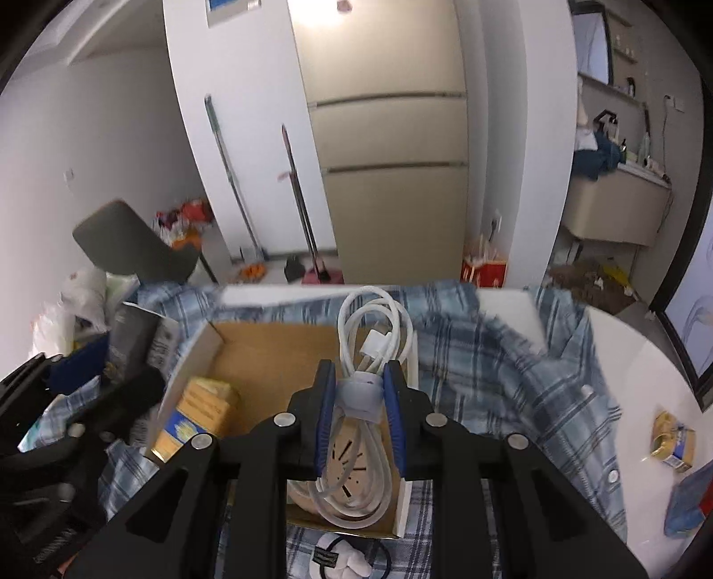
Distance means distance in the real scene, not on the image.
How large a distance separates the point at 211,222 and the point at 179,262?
1.812 meters

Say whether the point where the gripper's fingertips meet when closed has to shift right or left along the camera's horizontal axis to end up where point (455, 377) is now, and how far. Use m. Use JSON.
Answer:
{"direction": "right", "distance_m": 0.097}

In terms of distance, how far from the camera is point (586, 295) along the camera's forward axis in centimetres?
119.0

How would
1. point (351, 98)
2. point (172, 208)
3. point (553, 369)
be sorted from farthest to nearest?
point (172, 208) → point (351, 98) → point (553, 369)

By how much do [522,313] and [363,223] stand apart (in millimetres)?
798

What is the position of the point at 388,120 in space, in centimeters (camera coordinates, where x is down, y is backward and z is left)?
(-56.6, -73.7, -10.5)

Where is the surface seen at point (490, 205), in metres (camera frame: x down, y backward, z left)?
(-0.493, -1.275, -0.719)

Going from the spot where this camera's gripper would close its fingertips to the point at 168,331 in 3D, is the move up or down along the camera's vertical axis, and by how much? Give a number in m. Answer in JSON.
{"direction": "up", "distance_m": 0.022}

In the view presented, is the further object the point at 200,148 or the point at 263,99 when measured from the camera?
the point at 200,148

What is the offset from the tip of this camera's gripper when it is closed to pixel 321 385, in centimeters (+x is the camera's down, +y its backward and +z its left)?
(-0.4, 3.1, 1.4)

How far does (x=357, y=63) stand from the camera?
0.611 m

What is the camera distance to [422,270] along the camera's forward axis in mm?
1128

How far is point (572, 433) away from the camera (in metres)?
0.148

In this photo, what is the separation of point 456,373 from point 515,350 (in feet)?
0.210

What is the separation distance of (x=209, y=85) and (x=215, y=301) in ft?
4.807

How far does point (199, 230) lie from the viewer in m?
2.431

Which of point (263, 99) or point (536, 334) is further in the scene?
point (263, 99)

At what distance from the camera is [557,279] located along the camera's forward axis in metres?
1.324

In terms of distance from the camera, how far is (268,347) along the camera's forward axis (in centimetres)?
30.2

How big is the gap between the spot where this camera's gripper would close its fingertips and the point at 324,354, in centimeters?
16.6

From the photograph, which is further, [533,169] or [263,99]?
[263,99]

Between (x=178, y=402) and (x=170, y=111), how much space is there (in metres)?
3.480

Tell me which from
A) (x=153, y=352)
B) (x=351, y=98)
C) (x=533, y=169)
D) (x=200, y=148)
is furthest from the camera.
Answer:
(x=200, y=148)

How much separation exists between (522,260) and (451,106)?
78.8 cm

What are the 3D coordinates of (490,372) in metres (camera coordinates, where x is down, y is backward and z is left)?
(0.074, -0.241, -0.134)

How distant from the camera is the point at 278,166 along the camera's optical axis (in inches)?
53.72

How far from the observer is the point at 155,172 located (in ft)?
7.035
